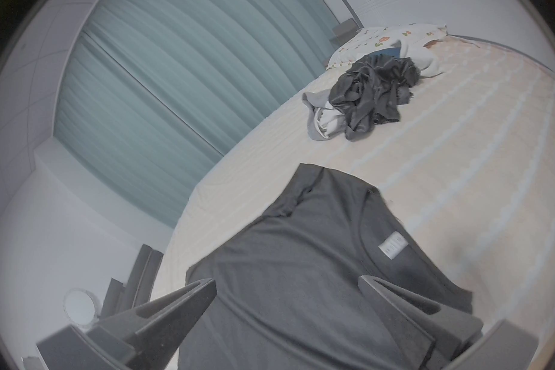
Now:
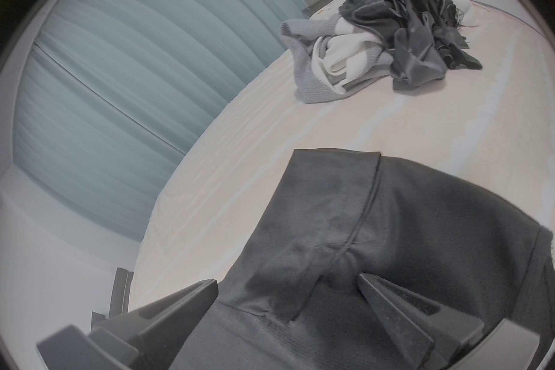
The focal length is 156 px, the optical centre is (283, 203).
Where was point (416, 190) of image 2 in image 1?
[329, 176]
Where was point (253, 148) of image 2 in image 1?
[283, 159]
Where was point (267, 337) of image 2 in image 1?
[281, 223]
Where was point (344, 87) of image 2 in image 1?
[327, 135]
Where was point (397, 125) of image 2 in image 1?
[339, 155]
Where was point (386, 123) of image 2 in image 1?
[335, 155]
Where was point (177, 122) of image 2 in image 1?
[219, 127]
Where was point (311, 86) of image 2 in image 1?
[314, 132]
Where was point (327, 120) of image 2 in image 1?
[317, 151]
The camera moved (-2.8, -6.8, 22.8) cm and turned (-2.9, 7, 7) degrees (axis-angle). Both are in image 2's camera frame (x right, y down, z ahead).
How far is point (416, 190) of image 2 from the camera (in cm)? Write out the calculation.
In image 1: (329, 176)
Lens distortion: too large to triangulate
Depth: about 7.0 cm
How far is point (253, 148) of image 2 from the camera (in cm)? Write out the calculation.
In image 1: (283, 159)
Lens distortion: small
With the camera's turn undone = (283, 159) rotated by (2.9, -7, -7) degrees = (258, 151)
Shift in x = 258 - 253 = 5 px, too small to triangulate
Depth: about 24.9 cm
